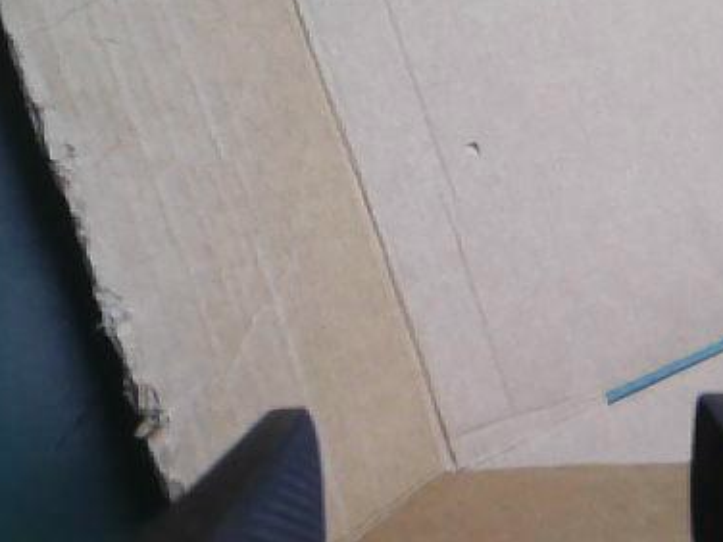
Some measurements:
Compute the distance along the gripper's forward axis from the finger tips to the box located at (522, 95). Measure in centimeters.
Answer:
21.6 cm
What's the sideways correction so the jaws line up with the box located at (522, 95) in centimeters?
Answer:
right 0.9 cm
